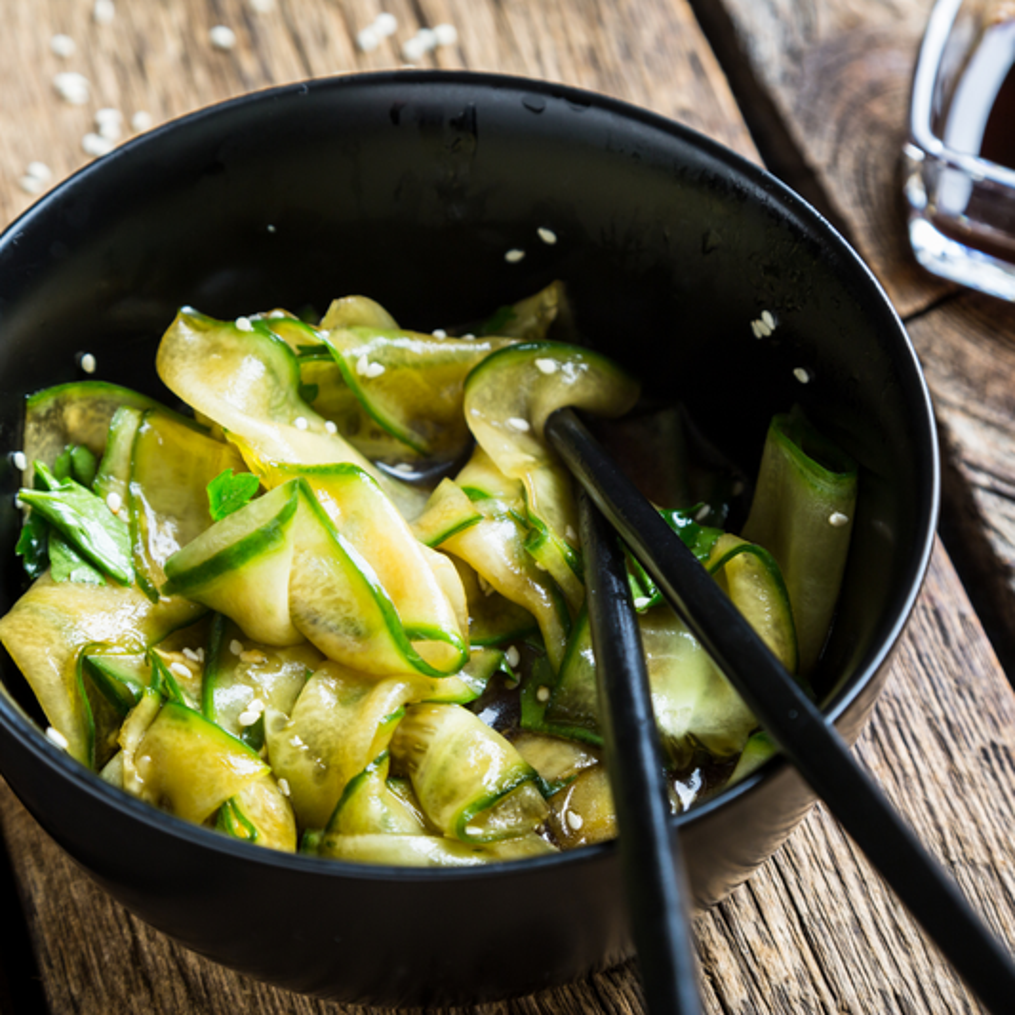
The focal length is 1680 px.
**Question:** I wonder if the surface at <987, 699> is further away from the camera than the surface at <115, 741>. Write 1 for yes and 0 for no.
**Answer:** 1

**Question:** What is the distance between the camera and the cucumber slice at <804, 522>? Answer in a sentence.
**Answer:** The picture puts the cucumber slice at <804, 522> at a depth of 24.6 centimetres.

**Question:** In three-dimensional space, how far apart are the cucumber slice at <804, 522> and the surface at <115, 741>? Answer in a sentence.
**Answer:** The segment joining the cucumber slice at <804, 522> and the surface at <115, 741> has a length of 10.3 centimetres.

